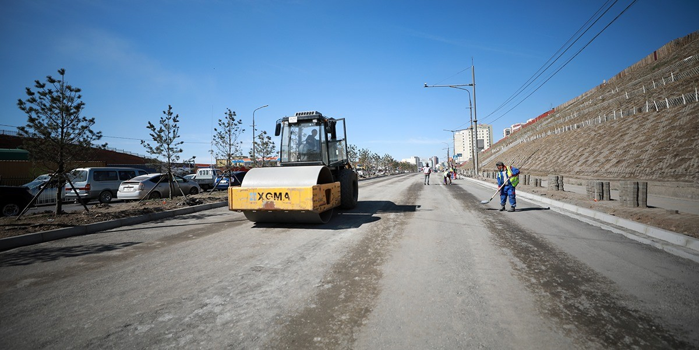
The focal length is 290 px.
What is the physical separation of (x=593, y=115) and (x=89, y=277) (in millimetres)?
48451

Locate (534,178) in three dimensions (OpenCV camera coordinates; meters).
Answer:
(11.54, 0.24, 18.28)

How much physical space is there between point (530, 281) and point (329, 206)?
14.8 feet

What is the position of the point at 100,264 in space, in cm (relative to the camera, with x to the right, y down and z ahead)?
(-377, 135, 444)

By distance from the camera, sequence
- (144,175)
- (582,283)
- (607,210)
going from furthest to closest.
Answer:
(144,175) > (607,210) > (582,283)

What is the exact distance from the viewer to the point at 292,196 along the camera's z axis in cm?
629

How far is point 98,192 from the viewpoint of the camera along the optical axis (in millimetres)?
13422

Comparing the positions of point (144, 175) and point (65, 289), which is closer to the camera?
point (65, 289)

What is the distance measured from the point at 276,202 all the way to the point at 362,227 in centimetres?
209

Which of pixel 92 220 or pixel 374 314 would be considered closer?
pixel 374 314

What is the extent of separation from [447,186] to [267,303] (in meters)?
20.8

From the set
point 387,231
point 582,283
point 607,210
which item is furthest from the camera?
point 607,210

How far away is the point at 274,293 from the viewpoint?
10.8 ft

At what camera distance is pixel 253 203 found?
657 cm

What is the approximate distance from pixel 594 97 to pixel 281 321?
66905 mm

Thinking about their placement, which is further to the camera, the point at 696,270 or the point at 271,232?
the point at 271,232

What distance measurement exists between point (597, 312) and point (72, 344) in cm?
458

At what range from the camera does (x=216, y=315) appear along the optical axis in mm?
2789

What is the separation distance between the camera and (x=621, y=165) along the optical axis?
19047 millimetres

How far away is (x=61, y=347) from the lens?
2318 millimetres

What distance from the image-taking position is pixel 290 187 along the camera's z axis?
20.9ft

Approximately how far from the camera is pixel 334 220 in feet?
26.3

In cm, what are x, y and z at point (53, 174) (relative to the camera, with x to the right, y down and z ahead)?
(-810, -2, 803)
